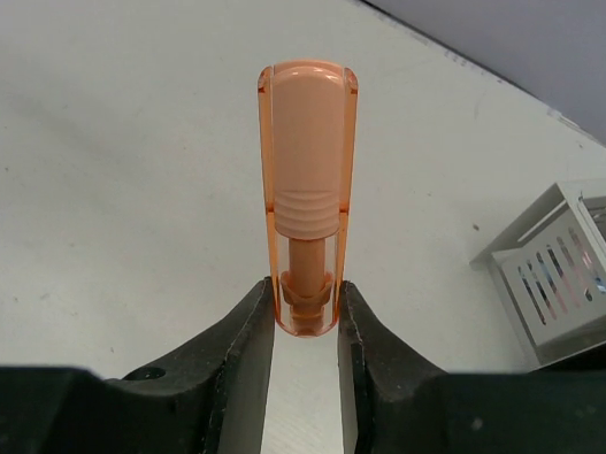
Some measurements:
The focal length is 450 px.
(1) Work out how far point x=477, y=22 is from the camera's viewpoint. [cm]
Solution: 56.0 cm
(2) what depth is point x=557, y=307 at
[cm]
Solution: 32.3 cm
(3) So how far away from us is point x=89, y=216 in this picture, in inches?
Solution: 14.9 in
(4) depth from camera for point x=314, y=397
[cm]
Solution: 33.0 cm
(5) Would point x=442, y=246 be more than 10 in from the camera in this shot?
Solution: Yes
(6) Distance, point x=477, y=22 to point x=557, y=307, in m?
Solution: 0.397 m
